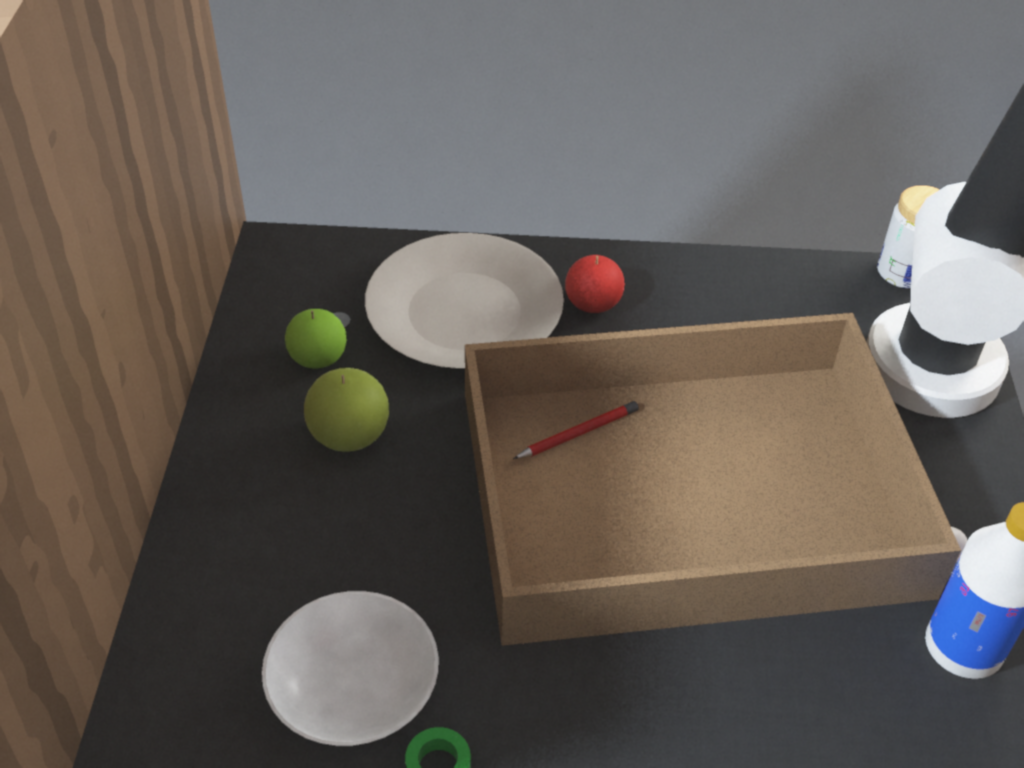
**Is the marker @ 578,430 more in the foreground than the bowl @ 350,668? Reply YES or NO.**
NO

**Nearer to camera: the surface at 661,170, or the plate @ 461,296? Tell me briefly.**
Closer: the plate @ 461,296

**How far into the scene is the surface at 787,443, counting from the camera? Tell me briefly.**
Roughly 4.2 feet.

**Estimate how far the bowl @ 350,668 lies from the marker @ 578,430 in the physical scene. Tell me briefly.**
About 1.1 feet, straight-line.

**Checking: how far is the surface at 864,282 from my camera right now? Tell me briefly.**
Maybe 4.8 feet.

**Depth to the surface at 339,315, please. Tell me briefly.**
Estimated at 4.6 feet.

